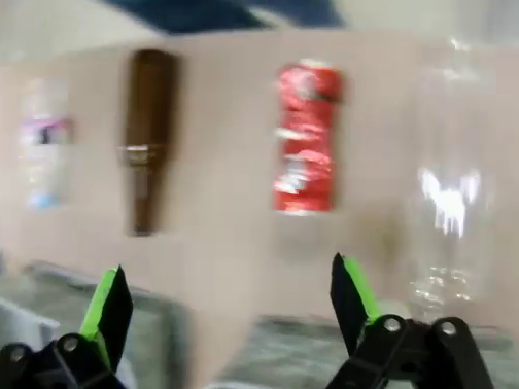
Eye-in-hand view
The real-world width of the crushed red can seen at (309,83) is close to 2 inches.
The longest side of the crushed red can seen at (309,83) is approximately 5 inches.
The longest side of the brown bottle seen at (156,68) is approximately 8 inches.
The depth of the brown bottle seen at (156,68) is 15 inches.
